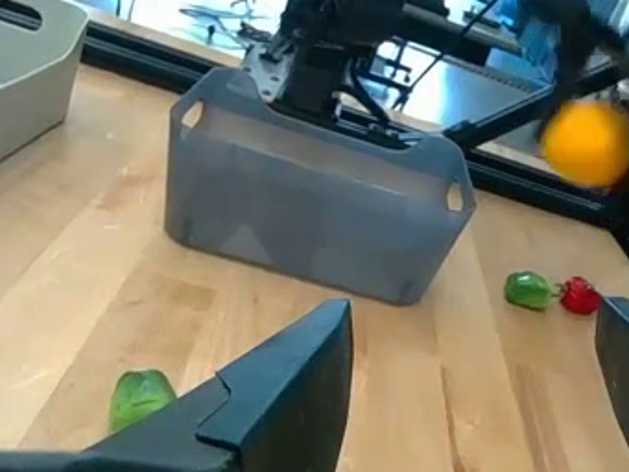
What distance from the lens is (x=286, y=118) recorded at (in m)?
0.48

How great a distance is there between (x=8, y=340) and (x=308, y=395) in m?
0.26

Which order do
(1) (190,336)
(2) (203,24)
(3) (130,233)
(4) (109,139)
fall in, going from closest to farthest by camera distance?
1. (1) (190,336)
2. (3) (130,233)
3. (4) (109,139)
4. (2) (203,24)

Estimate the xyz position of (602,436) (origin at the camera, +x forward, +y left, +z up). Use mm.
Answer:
(345, -177, -124)

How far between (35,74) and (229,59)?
0.30 m

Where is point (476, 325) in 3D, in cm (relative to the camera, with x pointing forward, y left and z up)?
(41.1, -11.5, -6.3)

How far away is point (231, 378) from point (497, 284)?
42.2cm

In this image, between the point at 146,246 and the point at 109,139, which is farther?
the point at 109,139

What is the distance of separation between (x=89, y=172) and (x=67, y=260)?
0.343 ft

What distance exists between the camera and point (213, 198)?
37.5 cm

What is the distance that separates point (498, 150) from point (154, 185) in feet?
1.48

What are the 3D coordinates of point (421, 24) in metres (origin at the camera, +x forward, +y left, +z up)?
(1.102, -0.202, 0.397)

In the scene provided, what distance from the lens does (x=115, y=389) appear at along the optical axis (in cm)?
26.7

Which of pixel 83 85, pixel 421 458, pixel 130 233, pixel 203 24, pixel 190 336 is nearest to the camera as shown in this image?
pixel 421 458

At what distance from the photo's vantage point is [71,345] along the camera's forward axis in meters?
0.31

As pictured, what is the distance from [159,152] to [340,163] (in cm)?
14.2

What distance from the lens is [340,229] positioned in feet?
1.23

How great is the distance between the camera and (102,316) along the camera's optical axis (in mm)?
329

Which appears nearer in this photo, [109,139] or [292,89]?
[109,139]

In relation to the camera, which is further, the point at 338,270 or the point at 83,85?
the point at 83,85

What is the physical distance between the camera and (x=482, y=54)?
113.1 cm

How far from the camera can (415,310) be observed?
40.7 cm

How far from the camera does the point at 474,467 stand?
0.30 meters
